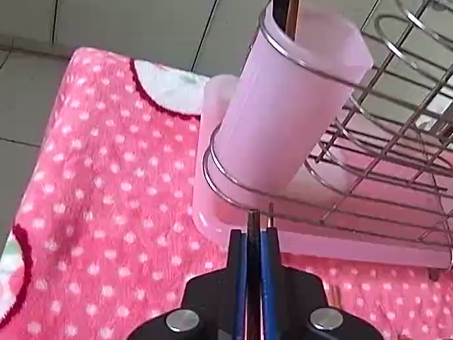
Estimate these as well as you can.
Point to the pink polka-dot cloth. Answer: 99,220
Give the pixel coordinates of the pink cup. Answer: 292,101
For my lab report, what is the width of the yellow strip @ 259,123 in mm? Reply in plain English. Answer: The camera can't see the yellow strip from here.
